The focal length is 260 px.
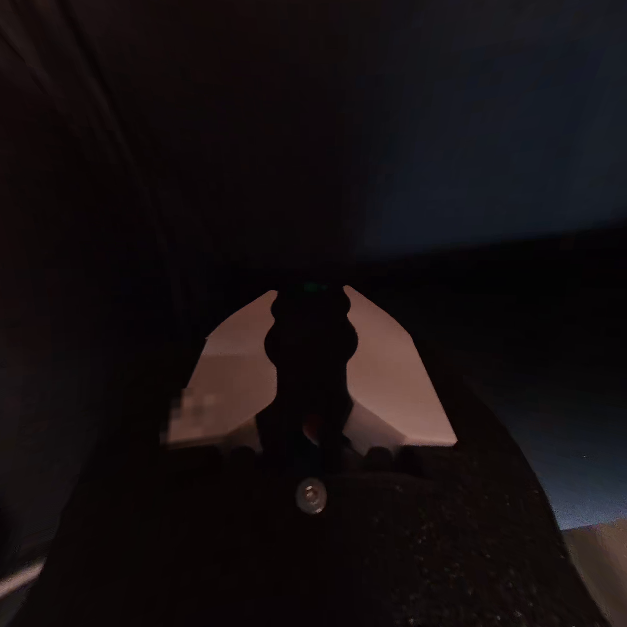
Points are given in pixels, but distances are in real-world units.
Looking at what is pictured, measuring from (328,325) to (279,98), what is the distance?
93 mm

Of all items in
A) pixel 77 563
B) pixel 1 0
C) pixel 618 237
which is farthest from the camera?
pixel 618 237

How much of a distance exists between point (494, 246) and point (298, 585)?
0.142m

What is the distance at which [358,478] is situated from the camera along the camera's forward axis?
0.170 ft

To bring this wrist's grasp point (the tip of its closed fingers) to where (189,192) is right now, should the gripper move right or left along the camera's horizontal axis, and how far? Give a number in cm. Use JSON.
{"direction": "left", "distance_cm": 5.1}

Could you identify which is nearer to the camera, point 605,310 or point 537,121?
point 537,121

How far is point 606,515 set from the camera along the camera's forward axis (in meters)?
0.120

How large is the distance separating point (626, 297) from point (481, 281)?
0.226 feet

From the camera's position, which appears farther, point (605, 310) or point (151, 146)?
point (605, 310)

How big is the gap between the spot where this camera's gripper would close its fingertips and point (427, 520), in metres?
0.110

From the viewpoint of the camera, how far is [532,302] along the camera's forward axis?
134mm

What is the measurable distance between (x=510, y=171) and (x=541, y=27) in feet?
0.136

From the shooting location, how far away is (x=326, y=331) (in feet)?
0.425

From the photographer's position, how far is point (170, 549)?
43 mm

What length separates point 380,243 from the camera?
0.123 metres

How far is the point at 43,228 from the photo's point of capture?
8.6 cm

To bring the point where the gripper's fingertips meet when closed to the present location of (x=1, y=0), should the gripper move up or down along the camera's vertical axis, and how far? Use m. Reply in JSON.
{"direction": "up", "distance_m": 0.087}

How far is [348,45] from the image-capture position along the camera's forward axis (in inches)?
3.44

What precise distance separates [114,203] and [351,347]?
0.104m

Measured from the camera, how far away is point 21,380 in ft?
0.264

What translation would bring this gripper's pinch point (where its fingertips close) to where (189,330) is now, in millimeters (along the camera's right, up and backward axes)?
(-54, -18, 26)

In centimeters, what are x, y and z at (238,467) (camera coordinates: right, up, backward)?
(-1.6, -3.3, -5.6)

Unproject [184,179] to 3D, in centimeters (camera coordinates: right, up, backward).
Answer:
(-5.3, 5.5, -10.8)

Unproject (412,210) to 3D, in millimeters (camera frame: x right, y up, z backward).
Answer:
(43, 45, -116)

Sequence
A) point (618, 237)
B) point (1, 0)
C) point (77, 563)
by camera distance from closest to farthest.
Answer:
point (77, 563), point (1, 0), point (618, 237)

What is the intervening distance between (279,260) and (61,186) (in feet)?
0.264

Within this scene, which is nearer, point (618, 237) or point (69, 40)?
point (69, 40)
